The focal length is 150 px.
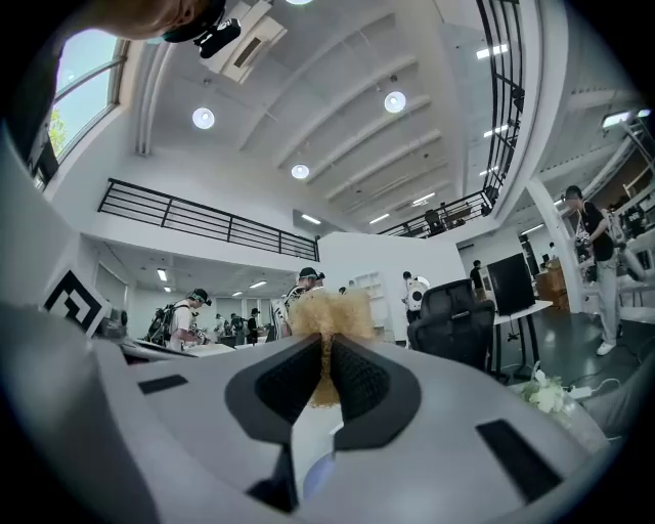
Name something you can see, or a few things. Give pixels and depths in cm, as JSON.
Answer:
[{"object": "sponge", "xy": [331, 315], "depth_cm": 10.3}]

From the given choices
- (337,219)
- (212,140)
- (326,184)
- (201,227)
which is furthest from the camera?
(337,219)

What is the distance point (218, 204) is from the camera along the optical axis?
3.207m

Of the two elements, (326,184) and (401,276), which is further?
(326,184)

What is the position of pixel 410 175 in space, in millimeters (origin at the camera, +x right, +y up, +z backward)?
(3125, 3086, -5025)

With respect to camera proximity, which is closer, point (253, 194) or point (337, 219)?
point (253, 194)

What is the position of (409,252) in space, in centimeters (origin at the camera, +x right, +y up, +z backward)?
(188.5, 10.2, -331.4)

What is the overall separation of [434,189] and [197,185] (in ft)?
26.003

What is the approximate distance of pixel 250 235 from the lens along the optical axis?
360.7 centimetres

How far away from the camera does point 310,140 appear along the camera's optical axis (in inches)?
157.09

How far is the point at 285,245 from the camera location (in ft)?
14.049

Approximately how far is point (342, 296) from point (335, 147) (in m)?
5.431

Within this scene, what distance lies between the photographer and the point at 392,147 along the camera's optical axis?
166.76 inches

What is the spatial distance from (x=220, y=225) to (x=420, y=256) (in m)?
4.601

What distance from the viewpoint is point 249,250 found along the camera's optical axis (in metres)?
3.372

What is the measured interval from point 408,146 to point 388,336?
562.3 centimetres

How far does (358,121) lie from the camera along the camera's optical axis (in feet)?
11.562

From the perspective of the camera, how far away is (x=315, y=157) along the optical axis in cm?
450.8
